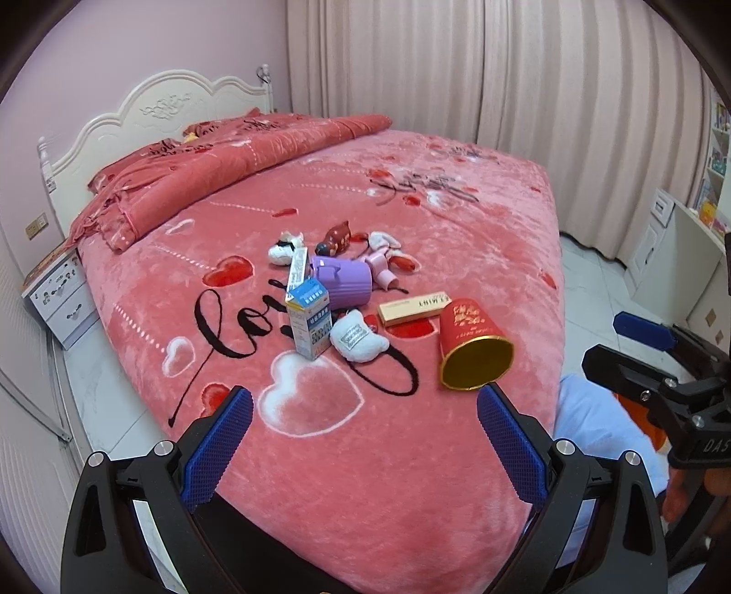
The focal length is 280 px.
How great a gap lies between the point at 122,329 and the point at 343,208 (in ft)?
1.68

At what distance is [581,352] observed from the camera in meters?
0.91

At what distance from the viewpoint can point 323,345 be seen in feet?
0.99

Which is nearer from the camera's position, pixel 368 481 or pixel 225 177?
pixel 368 481

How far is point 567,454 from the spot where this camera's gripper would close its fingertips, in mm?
94

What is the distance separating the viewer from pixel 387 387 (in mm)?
268

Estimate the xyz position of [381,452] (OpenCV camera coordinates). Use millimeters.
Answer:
(16, 118, 221)

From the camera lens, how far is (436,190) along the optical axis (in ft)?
2.21

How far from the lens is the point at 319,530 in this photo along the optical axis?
0.574 ft

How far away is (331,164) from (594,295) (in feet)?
4.90

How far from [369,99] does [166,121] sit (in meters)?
1.46

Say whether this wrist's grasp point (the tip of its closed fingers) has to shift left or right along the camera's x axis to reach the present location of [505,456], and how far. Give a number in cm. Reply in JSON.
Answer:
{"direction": "right", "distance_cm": 5.1}

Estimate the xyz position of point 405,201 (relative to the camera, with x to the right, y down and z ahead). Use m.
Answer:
(0.099, -0.262, 0.613)

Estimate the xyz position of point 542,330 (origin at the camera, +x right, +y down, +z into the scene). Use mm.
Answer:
(255, 22, 343)

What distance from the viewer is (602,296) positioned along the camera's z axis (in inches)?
45.87

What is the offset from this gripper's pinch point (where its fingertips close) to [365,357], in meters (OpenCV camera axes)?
(0.003, 0.009, 0.155)

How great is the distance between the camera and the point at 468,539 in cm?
16.6

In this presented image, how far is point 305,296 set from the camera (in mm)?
266

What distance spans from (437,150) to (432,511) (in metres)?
1.31

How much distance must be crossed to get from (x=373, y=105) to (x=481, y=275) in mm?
1945

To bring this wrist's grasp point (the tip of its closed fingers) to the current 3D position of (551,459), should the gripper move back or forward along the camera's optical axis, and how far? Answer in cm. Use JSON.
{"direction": "back", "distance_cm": 6.9}

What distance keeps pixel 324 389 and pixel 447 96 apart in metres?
1.97

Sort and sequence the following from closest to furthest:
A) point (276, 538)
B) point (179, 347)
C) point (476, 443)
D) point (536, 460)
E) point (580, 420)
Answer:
1. point (536, 460)
2. point (276, 538)
3. point (476, 443)
4. point (580, 420)
5. point (179, 347)

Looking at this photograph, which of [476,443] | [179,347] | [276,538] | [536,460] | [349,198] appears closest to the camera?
[536,460]

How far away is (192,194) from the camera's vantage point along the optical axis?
672mm

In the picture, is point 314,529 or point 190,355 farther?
point 190,355

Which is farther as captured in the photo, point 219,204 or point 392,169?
point 392,169
